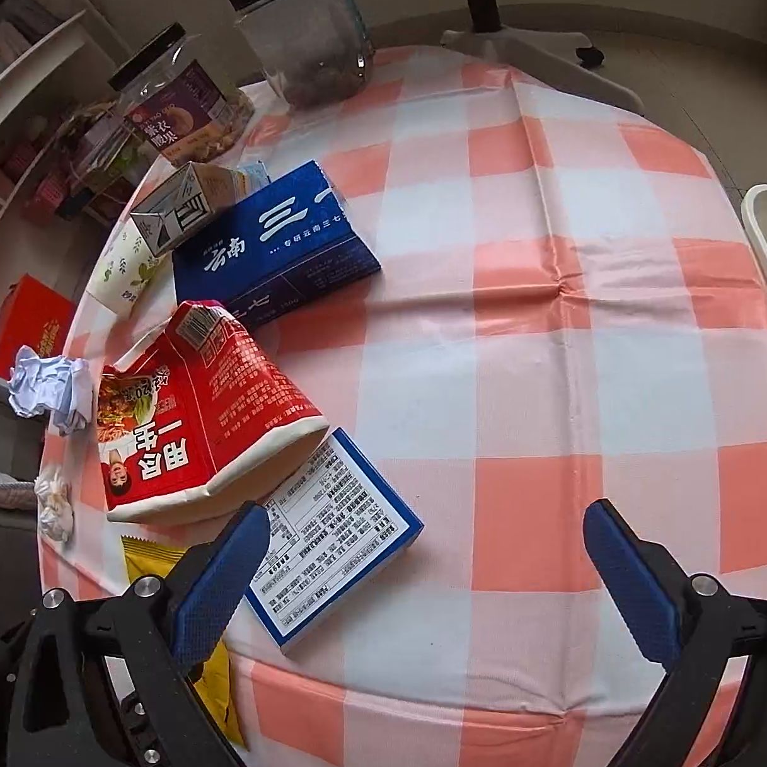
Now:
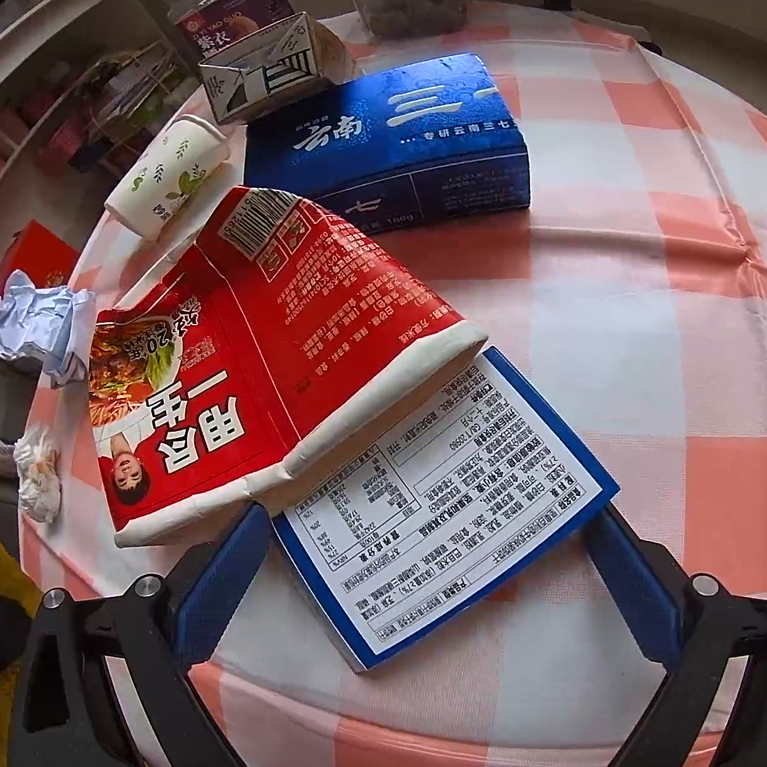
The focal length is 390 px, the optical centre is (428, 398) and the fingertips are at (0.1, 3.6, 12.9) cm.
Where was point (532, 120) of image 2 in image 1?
[394, 188]
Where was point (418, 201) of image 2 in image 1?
[295, 289]
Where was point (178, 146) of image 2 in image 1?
[134, 242]
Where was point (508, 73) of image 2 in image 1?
[385, 140]
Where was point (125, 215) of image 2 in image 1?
[101, 300]
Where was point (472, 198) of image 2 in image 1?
[333, 276]
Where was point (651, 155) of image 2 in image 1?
[488, 205]
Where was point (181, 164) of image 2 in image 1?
[138, 257]
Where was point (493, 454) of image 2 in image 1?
[338, 503]
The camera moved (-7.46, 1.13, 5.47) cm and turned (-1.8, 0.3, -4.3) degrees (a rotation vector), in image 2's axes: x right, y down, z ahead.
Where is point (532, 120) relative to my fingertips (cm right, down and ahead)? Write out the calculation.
Same point in image 1: (394, 188)
Lens distortion: too large to triangulate
Estimated depth ≈ 16.3 cm
Right of the camera ≈ 5.5 cm
Down from the camera ≈ -14.8 cm
Offset = (right, down, depth) − fingertips = (5.5, -14.8, 16.3) − (0.1, 3.6, 12.9) = (5.4, -18.4, 3.4) cm
Between the fingers? no
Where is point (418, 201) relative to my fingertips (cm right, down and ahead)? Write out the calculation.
Same point in image 1: (295, 289)
Lens distortion: too large to triangulate
Estimated depth ≈ 13.6 cm
Right of the camera ≈ -0.4 cm
Down from the camera ≈ -7.6 cm
Offset = (right, down, depth) − fingertips = (-0.4, -7.6, 13.6) − (0.1, 3.6, 12.9) = (-0.5, -11.2, 0.7) cm
Between the fingers? no
